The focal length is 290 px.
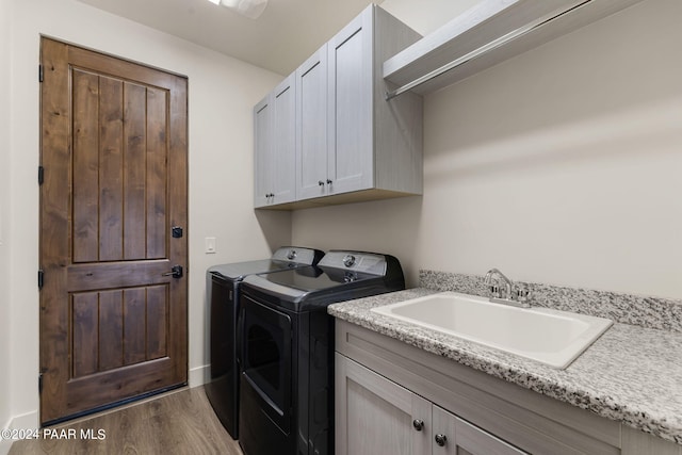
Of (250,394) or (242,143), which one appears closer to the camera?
(250,394)

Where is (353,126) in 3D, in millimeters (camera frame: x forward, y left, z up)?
(1459, -63, 517)

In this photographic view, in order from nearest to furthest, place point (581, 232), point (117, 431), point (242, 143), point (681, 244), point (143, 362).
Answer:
point (681, 244) → point (581, 232) → point (117, 431) → point (143, 362) → point (242, 143)

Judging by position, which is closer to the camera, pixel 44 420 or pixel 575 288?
pixel 575 288

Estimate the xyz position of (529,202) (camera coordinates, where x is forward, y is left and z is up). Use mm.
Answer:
(1221, -803, 105)

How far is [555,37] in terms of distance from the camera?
1.14 metres

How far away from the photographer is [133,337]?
6.63 ft

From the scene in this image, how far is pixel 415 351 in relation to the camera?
91 centimetres

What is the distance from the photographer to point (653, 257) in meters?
0.93

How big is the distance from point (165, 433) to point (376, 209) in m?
1.87

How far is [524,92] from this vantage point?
48.6 inches

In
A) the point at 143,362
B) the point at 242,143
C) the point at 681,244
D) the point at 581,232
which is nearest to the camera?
the point at 681,244

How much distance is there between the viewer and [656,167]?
0.93m

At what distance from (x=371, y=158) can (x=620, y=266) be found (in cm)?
102

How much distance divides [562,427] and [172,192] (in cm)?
245

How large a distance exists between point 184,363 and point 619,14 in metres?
3.07

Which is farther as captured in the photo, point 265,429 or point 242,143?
point 242,143

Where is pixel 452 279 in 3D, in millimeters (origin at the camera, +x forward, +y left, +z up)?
(1471, -573, -269)

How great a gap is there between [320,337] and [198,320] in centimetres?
152

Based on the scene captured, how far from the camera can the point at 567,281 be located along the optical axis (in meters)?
1.12

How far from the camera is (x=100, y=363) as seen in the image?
1.91 m

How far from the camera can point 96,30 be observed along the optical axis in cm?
191

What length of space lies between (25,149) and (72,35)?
2.61 ft
